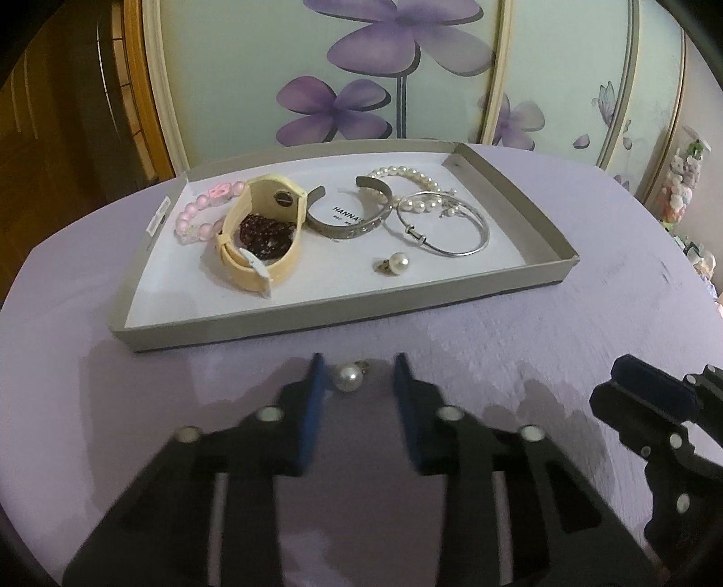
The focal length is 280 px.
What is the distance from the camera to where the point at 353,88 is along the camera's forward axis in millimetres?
503

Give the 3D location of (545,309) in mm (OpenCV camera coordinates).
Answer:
(120, 9, 152)

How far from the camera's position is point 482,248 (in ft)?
0.598

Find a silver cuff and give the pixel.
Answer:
(353, 217)

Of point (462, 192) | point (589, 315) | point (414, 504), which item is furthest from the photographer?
point (462, 192)

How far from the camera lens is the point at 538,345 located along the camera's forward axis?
136mm

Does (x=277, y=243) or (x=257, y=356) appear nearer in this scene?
(x=257, y=356)

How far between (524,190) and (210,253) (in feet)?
1.026

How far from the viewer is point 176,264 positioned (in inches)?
6.69

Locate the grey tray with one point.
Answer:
[344,312]

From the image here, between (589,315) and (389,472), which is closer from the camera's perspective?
(389,472)

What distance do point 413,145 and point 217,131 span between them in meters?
0.503

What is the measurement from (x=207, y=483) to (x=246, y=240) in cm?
15.5

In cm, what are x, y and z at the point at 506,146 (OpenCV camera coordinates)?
(48.3, -49.2, 73.1)

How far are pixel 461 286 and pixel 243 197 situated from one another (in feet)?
0.480

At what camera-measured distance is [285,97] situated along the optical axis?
48.3 cm

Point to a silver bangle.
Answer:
(448, 226)

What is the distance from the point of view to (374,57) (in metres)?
0.447

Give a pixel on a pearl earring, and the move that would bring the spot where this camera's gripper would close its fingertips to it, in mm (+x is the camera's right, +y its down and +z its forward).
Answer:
[347,378], offset (-6, 2, -13)

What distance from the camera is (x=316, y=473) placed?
0.318 feet

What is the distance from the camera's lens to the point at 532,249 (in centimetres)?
18.2

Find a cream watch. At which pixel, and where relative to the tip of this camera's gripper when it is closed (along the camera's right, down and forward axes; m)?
(262, 235), offset (-0.067, -0.075, 0.048)

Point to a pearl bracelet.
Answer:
(407, 181)
